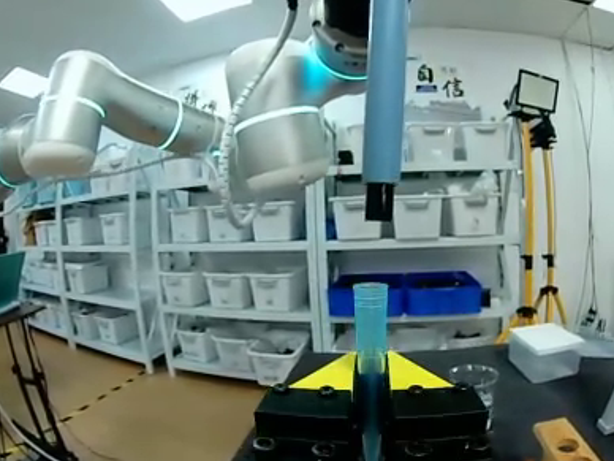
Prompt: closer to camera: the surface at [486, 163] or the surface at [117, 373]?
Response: The surface at [486, 163].

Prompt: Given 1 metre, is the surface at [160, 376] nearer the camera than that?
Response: No.

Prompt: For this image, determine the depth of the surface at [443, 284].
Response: 1.95 metres.

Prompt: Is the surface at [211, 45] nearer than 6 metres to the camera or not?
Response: Yes.

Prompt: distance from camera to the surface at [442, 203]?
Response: 1.71 metres.

